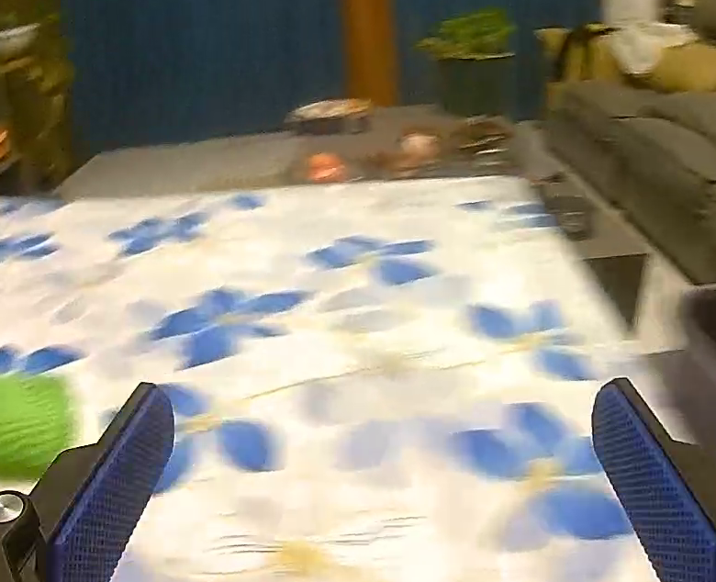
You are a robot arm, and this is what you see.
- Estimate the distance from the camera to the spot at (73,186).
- 274.7 cm, roughly.
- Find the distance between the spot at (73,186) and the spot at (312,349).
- About 286.5 cm, straight-line.
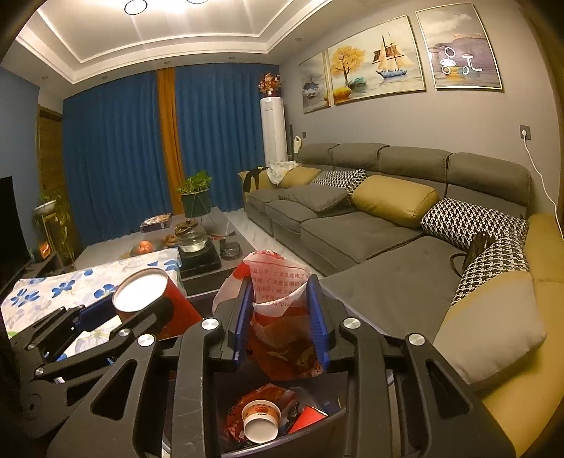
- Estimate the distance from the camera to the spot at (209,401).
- 4.5 cm, roughly.
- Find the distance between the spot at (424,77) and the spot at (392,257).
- About 151.3 cm, straight-line.
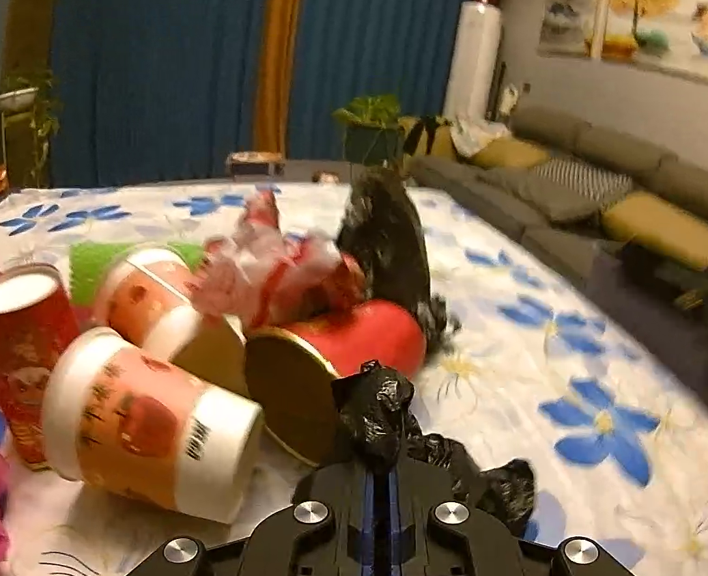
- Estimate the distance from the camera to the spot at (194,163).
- 303.8 cm, roughly.
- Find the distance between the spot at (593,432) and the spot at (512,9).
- About 382.2 cm, straight-line.
